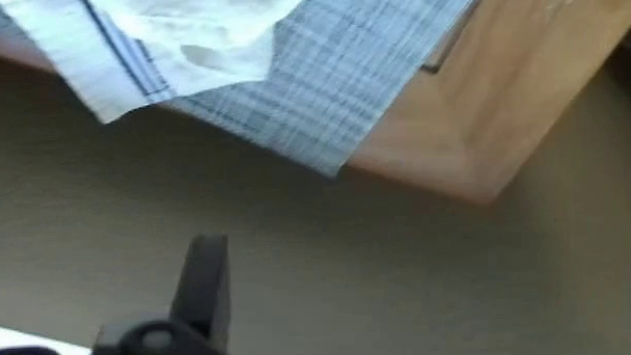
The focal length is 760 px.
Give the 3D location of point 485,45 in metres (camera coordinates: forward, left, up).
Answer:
(0.438, -0.097, 0.076)

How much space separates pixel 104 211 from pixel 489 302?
27.0 cm

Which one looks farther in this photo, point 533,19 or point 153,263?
point 153,263

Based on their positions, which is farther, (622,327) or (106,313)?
(622,327)

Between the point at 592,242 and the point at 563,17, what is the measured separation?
0.25 metres

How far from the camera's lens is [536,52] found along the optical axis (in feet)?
1.46

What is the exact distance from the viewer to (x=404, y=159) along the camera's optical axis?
0.50m

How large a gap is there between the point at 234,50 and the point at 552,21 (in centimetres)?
18.2

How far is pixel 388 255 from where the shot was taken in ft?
1.73

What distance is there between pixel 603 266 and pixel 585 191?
0.07 metres

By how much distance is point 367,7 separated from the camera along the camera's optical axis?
0.40m

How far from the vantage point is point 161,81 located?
411 millimetres

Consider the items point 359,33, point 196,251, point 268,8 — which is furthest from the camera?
point 359,33

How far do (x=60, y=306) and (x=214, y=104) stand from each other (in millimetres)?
142

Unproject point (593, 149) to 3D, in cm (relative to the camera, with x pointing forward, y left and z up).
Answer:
(69.5, -25.0, 2.5)

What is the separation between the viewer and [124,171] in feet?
1.60

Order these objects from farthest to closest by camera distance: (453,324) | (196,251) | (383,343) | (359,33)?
(453,324)
(383,343)
(359,33)
(196,251)

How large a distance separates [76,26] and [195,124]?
0.465ft

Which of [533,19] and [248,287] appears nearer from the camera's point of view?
[533,19]

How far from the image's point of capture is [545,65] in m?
0.45

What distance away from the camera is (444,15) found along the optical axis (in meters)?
0.40

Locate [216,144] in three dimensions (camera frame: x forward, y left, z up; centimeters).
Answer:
(51.7, 6.8, 2.2)

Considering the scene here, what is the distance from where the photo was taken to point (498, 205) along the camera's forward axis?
602 mm
